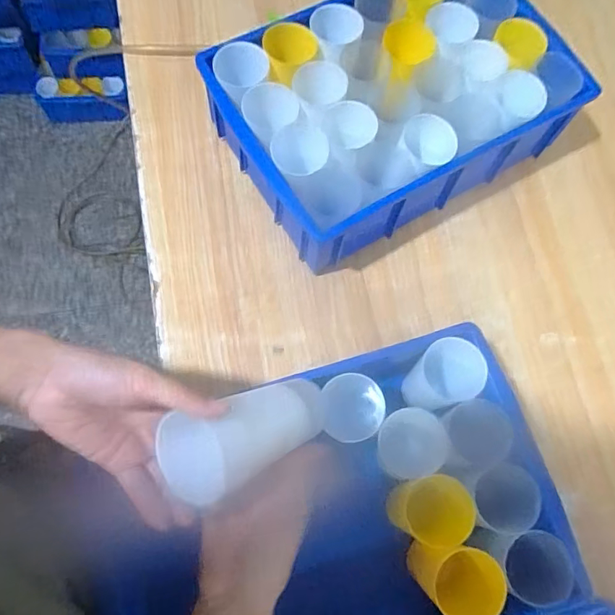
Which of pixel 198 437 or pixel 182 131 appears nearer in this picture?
pixel 198 437

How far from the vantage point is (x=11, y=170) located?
143.2 centimetres

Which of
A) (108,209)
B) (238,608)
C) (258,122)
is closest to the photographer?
(238,608)

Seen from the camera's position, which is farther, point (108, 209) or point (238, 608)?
point (108, 209)

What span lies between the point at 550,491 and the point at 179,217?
1.684ft

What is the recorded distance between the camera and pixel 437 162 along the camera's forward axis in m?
0.550

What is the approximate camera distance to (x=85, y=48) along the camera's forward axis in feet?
4.580

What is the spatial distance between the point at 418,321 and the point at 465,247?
0.120 metres

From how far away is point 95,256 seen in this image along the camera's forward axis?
138.0 centimetres

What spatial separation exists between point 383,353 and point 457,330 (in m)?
0.079

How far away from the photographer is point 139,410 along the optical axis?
326 mm

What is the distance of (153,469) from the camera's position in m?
0.324

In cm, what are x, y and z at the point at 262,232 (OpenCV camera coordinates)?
(-5.8, -9.3, 62.8)

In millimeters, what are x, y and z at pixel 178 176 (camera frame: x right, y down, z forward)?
(-169, -167, 647)

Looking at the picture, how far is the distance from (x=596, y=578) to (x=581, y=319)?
29.6 centimetres

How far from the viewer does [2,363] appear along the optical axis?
29.2 cm

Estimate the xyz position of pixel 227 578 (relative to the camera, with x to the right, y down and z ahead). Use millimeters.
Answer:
(-55, 186, 310)

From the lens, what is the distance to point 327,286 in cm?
60.2

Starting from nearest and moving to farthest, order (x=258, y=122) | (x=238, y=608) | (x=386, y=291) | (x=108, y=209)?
1. (x=238, y=608)
2. (x=258, y=122)
3. (x=386, y=291)
4. (x=108, y=209)

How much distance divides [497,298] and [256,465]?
15.44 inches

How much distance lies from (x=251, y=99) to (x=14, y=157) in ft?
3.965

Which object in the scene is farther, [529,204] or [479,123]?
[529,204]

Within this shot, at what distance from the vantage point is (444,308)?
23.34 inches
